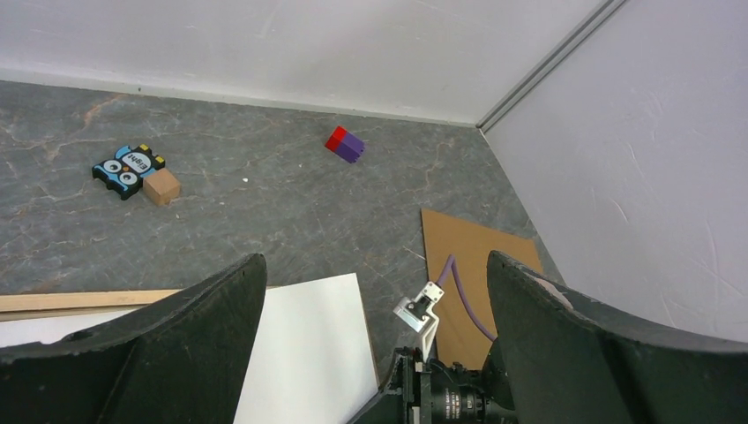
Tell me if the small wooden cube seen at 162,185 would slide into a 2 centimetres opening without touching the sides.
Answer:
no
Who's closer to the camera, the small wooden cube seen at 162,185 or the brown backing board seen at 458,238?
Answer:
the small wooden cube
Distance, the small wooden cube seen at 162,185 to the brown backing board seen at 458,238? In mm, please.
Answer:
498 millimetres
